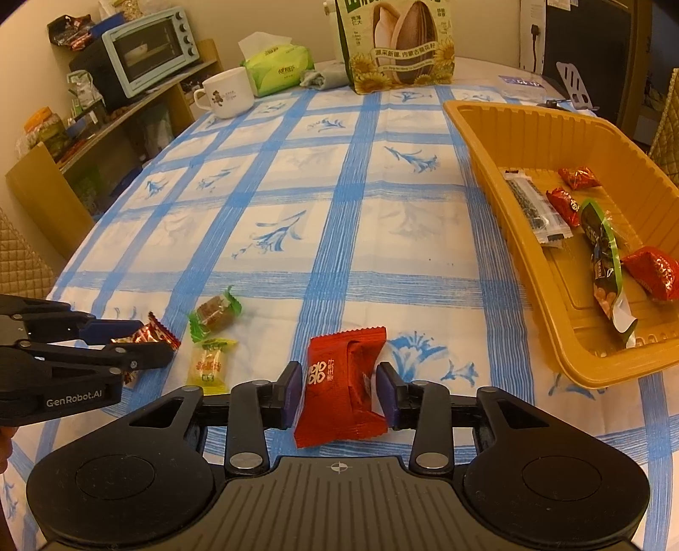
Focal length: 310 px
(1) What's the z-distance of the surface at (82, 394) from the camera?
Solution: 11.5 centimeters
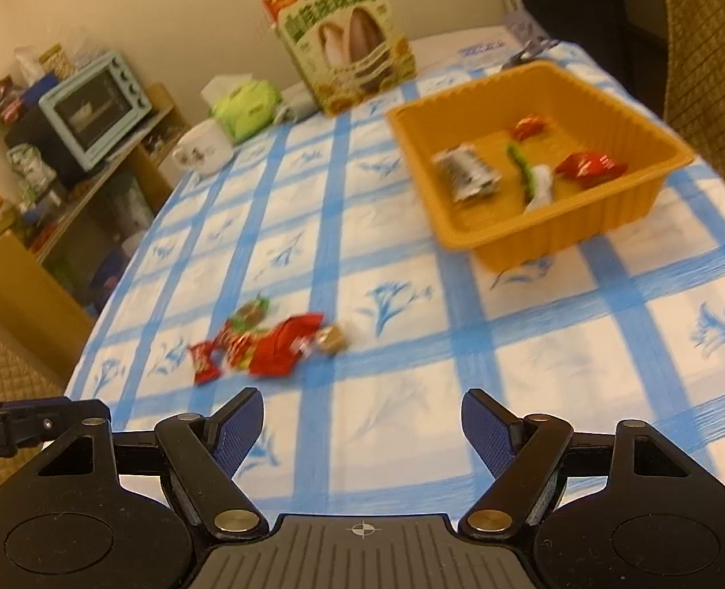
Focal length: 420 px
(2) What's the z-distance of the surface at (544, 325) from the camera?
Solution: 28.8 centimeters
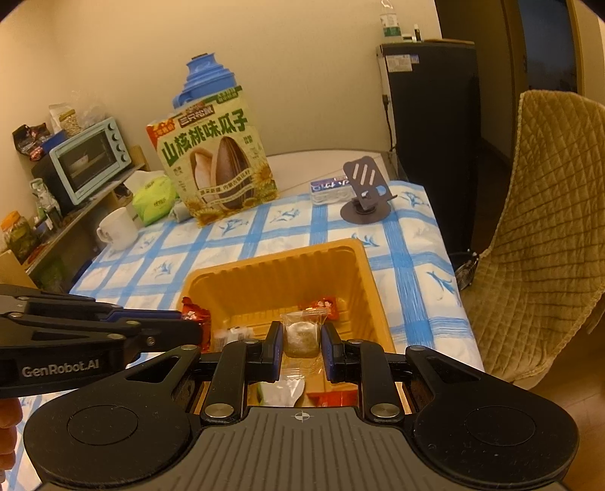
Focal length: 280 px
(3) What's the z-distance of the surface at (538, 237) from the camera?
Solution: 50.9 centimeters
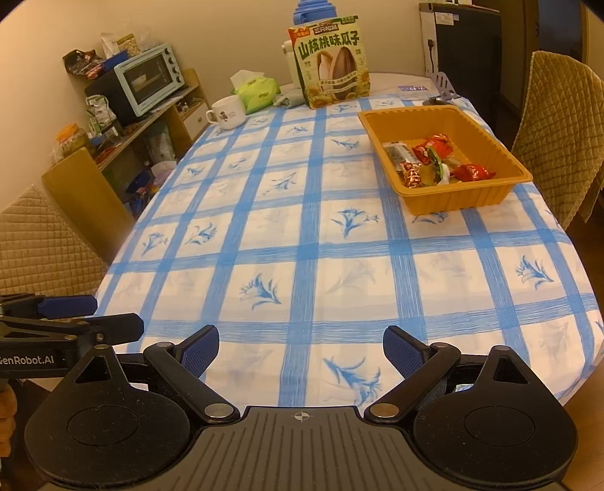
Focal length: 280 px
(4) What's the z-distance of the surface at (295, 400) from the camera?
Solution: 25.8 centimeters
